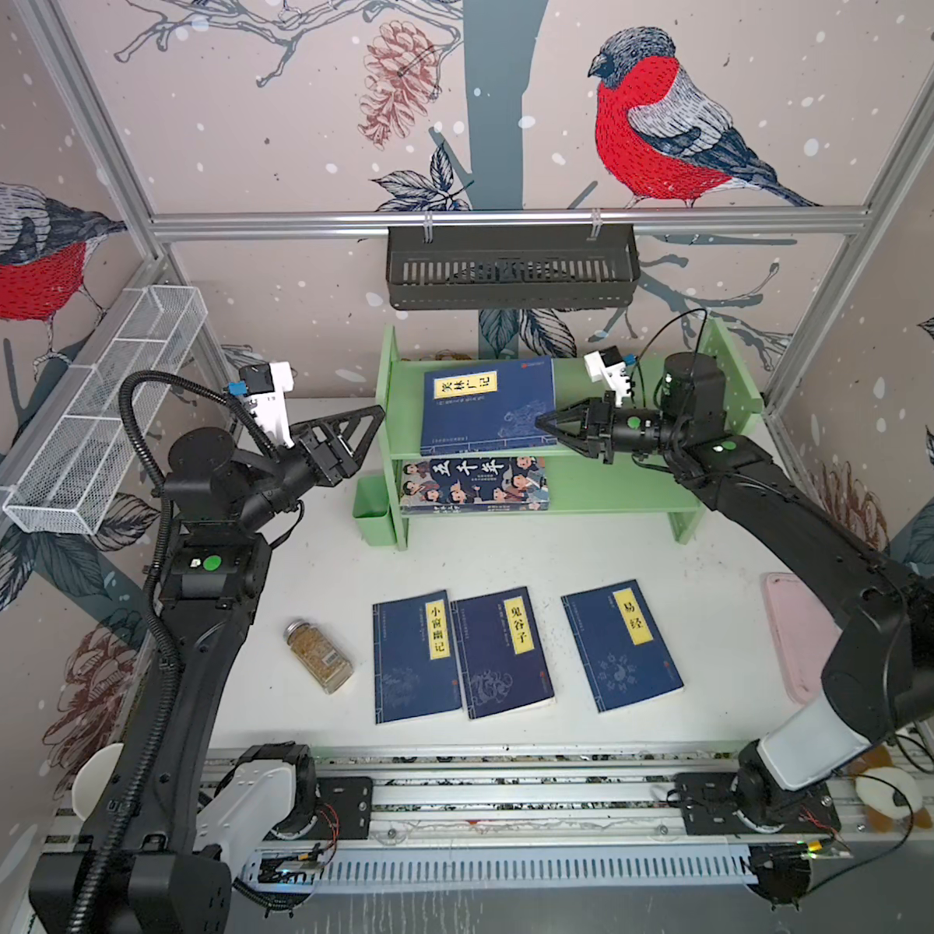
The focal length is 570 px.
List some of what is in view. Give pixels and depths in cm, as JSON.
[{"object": "colourful illustrated large book", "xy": [449, 484], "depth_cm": 90.4}, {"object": "aluminium base rail", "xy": [527, 815], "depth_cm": 74.8}, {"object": "black hanging basket", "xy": [423, 272], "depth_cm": 94.8}]
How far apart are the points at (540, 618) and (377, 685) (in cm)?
27.4
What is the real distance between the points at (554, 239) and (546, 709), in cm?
73.8
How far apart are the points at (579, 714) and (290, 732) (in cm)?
41.6
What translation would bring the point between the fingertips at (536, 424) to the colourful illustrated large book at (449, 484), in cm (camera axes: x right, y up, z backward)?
-12.2, -8.9, -15.5
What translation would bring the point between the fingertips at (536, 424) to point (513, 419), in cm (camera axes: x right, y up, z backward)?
-3.0, 0.8, -1.0
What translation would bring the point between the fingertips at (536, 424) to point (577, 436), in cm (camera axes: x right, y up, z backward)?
4.6, -1.7, 4.4
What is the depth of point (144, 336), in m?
0.897
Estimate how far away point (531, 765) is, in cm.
80.0
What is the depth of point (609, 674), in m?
0.849
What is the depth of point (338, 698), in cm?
83.9
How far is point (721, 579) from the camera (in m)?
0.964
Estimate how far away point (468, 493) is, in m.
0.892
